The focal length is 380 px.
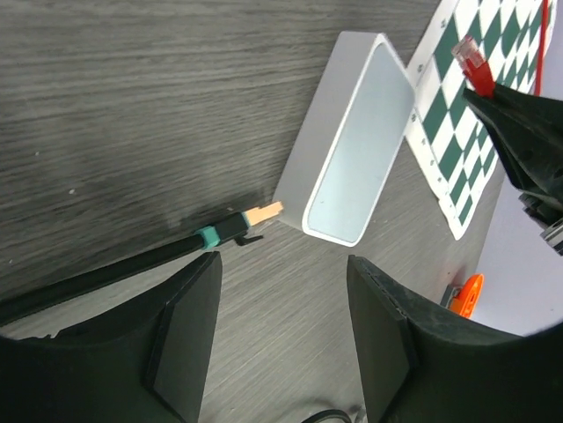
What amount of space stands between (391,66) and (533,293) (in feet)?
2.22

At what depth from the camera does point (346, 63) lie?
0.611ft

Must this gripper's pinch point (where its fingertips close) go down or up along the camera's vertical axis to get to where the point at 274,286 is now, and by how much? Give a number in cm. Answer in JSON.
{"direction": "down", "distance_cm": 2.5}

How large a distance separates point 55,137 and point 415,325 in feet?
0.36

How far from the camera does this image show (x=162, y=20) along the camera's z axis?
12.4cm

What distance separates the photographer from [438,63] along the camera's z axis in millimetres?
285

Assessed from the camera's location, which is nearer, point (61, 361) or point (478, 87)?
point (61, 361)

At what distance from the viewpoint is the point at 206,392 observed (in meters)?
0.21

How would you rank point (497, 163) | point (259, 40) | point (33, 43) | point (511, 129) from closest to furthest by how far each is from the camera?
point (33, 43)
point (259, 40)
point (511, 129)
point (497, 163)

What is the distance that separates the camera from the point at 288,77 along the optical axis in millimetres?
175

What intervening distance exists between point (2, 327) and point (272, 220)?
0.387ft

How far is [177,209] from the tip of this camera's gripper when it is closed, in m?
0.05

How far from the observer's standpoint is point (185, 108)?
142 mm

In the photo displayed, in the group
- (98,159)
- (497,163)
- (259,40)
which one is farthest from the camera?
(497,163)

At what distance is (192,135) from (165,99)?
1.8 centimetres

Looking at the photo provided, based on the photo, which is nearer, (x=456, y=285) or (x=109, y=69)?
(x=109, y=69)

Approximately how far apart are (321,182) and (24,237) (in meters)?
0.12

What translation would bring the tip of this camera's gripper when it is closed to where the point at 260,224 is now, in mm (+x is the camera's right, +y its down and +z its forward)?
(-10, -13, 30)

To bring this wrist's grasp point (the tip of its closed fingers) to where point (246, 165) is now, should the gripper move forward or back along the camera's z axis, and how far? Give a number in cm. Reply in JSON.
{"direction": "forward", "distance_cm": 2.6}

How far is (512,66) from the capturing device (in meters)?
0.43

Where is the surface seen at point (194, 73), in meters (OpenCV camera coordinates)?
(-0.032, -0.050, 0.140)

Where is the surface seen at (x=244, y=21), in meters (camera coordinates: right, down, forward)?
(-0.014, -0.074, 0.148)

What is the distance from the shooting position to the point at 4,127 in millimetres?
103

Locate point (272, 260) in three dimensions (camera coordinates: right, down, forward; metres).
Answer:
(-0.005, 0.027, 0.214)

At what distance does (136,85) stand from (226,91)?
0.04m

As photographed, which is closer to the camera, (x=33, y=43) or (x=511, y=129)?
(x=33, y=43)

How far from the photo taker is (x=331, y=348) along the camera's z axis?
316 mm
